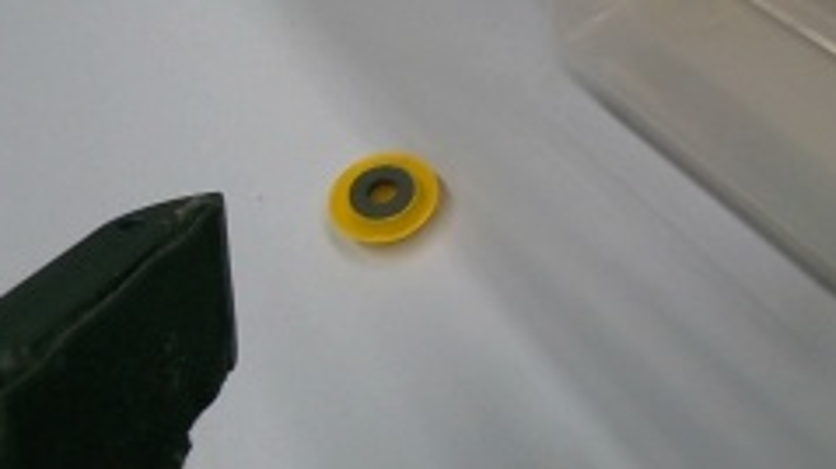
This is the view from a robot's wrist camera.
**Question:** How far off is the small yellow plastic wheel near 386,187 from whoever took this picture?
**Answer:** 20.6 cm

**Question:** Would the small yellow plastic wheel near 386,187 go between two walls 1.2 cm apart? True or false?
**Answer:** false

